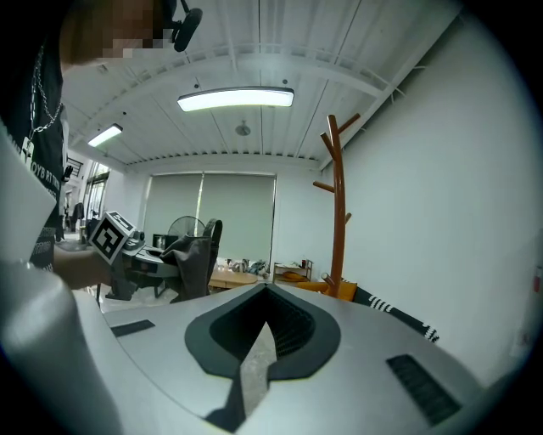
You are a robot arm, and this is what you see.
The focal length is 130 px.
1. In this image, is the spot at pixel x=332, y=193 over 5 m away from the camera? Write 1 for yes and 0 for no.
0
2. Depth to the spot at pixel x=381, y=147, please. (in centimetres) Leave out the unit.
108.7
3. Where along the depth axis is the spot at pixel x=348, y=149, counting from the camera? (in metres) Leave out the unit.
1.763
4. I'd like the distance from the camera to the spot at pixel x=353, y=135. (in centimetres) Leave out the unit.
145.3
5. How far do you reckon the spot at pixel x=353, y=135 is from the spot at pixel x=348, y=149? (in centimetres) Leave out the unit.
32.6
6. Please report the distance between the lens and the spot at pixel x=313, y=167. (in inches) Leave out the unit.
102.0
